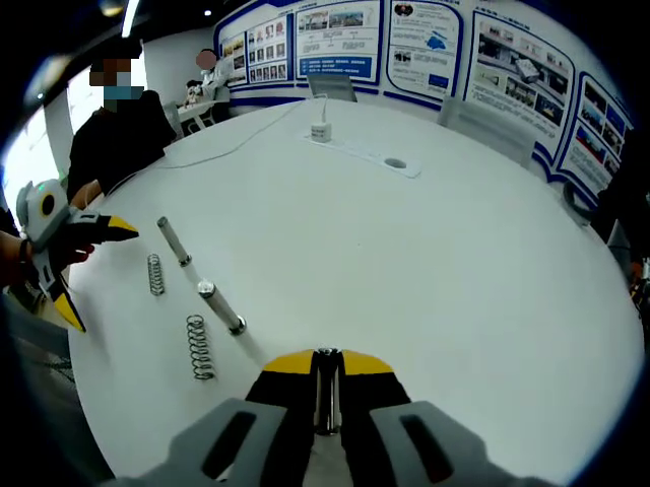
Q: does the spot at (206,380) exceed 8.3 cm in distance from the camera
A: Yes
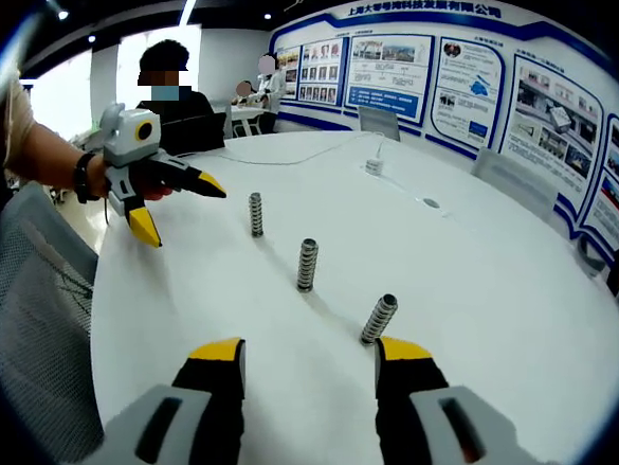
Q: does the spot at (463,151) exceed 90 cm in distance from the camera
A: Yes
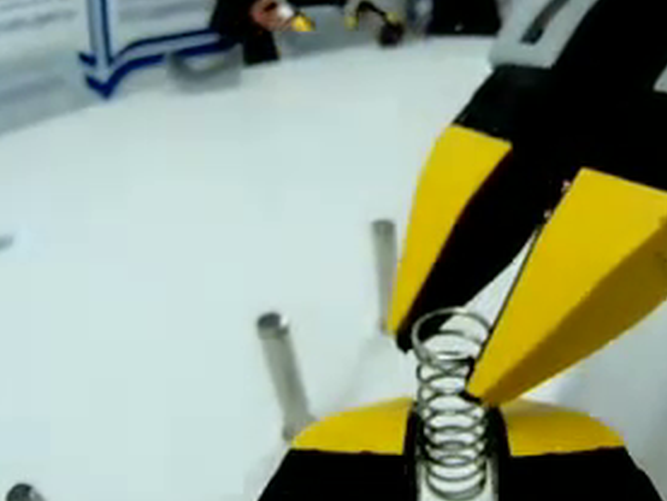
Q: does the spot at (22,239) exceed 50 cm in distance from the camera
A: No
